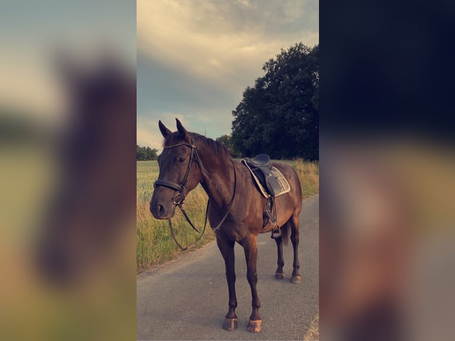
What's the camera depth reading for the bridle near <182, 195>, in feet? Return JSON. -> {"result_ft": 7.4}
